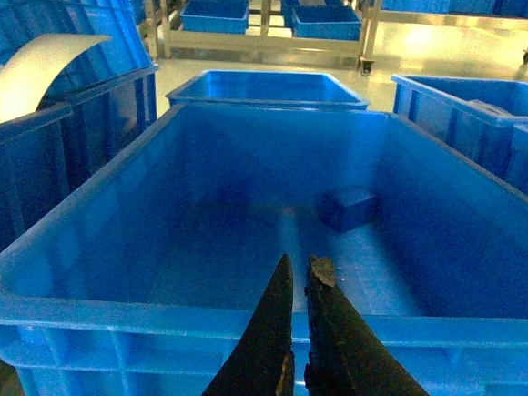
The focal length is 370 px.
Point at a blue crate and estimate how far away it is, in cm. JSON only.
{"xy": [255, 88], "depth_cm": 95.5}
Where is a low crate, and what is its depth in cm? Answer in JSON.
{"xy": [127, 295], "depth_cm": 31.1}
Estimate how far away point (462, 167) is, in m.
0.338
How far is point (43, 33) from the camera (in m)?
0.526
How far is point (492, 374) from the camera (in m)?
0.149
